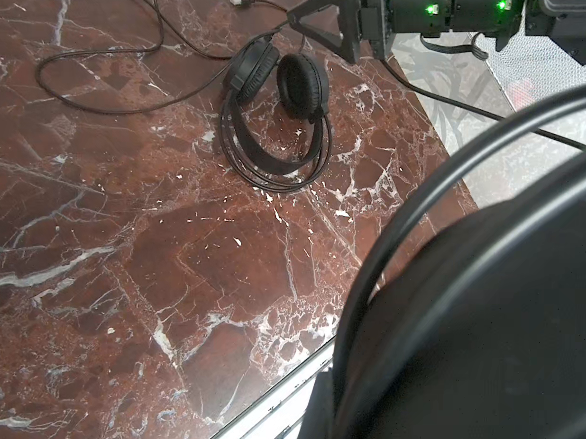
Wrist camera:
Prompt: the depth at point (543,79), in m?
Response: 0.551 m.

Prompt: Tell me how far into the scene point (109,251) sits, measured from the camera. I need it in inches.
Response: 16.0 in.

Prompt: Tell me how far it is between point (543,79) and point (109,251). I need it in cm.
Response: 77.2 cm.

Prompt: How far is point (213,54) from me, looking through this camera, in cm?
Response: 55.8 cm.

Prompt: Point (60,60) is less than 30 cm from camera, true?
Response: No.

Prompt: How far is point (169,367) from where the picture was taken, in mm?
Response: 392 mm.

